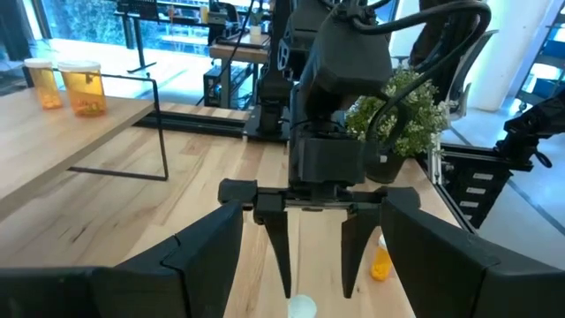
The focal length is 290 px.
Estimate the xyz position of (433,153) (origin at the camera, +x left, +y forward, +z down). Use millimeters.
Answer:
(-317, 608, -18)

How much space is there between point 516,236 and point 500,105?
2.799 metres

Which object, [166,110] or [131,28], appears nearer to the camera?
[166,110]

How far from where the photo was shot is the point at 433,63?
60.3 cm

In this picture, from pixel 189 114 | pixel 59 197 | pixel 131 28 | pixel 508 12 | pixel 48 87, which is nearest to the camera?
pixel 48 87

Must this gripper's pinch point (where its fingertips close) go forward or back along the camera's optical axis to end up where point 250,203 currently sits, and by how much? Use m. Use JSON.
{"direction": "forward", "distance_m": 0.133}

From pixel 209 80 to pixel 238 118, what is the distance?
2.021m

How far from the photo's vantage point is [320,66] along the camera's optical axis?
19.7 centimetres

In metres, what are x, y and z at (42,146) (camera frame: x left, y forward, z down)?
(0.255, 0.297, -0.016)

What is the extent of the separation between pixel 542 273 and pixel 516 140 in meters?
0.806

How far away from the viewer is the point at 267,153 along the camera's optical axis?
64.8 cm

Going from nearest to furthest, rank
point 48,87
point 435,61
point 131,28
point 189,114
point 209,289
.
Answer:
point 209,289 < point 48,87 < point 435,61 < point 189,114 < point 131,28

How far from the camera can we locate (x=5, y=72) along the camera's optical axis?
316.1 centimetres

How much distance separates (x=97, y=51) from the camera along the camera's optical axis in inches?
157.09

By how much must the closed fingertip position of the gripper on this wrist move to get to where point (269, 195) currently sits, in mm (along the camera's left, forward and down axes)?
(24, 140, 10)

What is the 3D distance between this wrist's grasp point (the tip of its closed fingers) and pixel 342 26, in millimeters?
145

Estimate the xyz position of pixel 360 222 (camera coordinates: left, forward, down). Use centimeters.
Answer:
(-6.6, 25.0, 5.3)

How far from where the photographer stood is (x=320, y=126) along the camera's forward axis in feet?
0.876

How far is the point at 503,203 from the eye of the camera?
219.9 centimetres

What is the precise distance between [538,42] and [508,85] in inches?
21.55

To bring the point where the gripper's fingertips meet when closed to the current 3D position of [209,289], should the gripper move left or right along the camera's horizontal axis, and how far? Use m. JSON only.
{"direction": "left", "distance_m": 0.030}

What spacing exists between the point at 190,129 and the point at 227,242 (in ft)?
2.175

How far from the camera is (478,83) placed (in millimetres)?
3827

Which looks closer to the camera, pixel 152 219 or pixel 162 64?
pixel 152 219

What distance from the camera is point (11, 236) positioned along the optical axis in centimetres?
37.5

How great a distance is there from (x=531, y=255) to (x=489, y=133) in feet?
6.600

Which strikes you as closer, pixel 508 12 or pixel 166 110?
pixel 166 110
